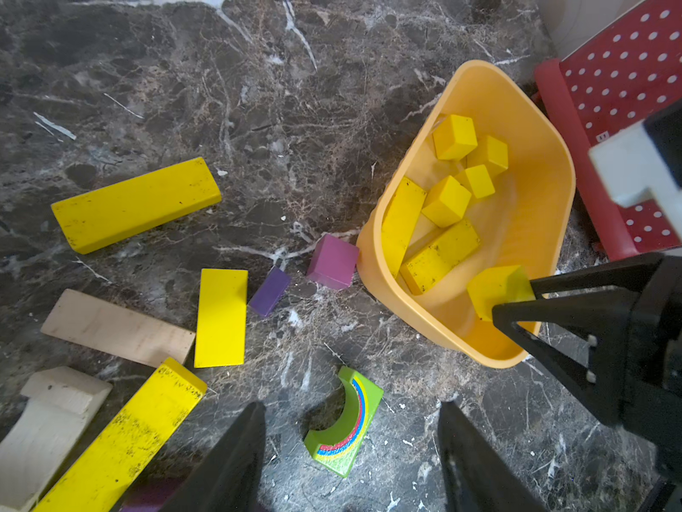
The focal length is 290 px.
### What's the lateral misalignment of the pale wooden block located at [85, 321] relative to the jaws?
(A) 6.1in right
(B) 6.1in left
B

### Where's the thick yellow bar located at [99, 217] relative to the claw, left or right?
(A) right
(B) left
B

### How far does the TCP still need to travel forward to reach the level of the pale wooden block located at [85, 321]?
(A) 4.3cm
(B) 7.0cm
B

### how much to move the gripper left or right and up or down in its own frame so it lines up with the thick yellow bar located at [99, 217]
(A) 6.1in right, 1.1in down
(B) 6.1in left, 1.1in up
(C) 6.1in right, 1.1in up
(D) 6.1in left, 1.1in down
B

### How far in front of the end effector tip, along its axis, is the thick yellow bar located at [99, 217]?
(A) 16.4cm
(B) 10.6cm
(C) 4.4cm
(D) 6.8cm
B

